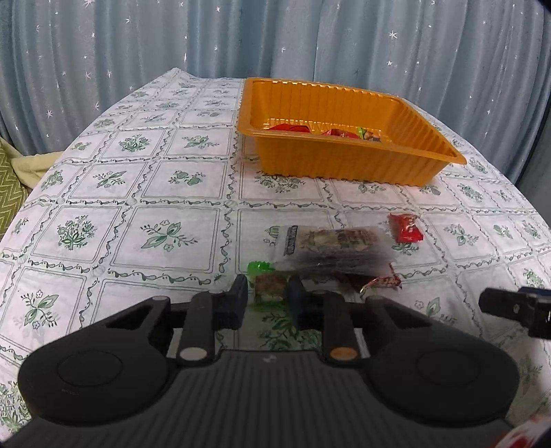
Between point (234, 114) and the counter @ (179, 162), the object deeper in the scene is point (234, 114).
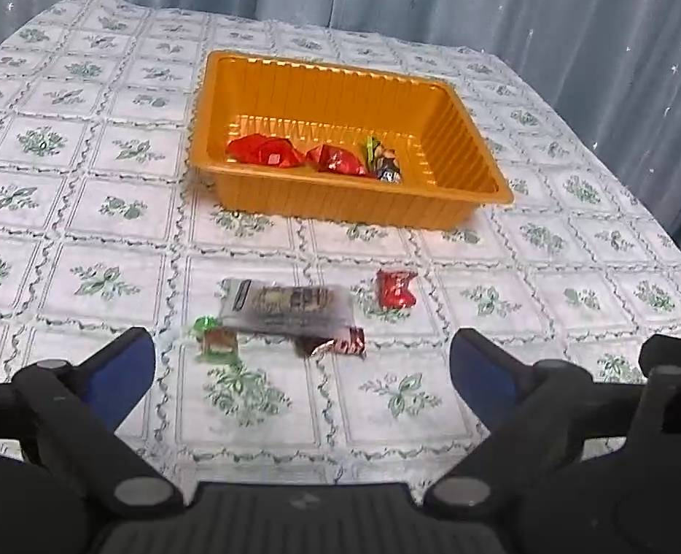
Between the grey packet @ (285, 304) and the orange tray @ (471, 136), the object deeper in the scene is the orange tray.
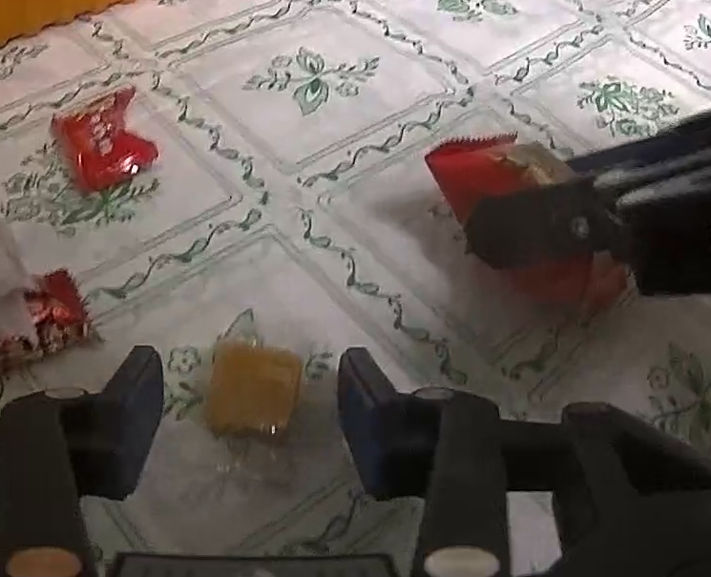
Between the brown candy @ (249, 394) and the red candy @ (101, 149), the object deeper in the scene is the red candy.
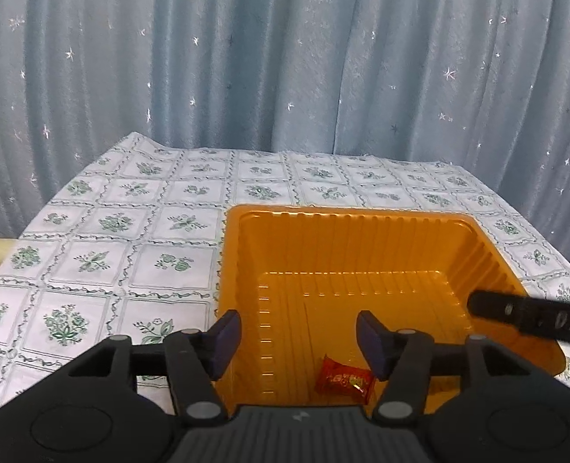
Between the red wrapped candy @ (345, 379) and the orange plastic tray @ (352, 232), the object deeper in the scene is the orange plastic tray.
